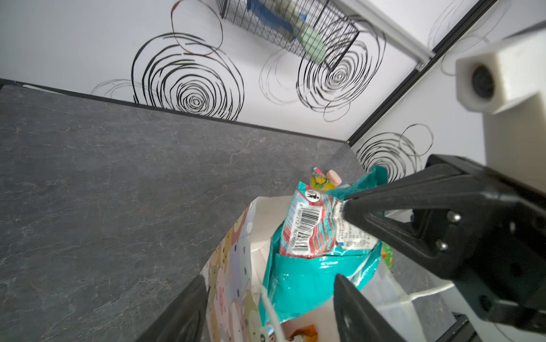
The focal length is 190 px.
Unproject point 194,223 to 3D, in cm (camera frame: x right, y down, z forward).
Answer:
(-16.5, 10.1, 41.1)

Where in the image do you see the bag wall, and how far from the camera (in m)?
(233, 281), 0.162 m

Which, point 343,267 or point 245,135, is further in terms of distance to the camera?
point 245,135

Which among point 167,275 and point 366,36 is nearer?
point 167,275

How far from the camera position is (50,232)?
30.5cm

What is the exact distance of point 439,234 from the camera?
5.08 inches

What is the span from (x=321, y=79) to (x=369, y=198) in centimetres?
63.9

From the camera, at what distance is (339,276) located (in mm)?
89

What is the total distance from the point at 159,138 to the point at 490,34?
3.371 ft

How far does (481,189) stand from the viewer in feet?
0.360

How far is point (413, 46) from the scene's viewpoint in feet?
2.111

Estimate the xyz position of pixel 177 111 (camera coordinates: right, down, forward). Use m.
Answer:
(-0.297, -0.183, 0.602)

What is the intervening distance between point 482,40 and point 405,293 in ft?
2.749

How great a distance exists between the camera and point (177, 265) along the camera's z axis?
0.355 meters

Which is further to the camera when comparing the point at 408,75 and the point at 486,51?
the point at 408,75

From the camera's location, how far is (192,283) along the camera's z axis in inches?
3.31

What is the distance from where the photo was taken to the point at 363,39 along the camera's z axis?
0.604 meters

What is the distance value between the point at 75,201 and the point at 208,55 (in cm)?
43.0
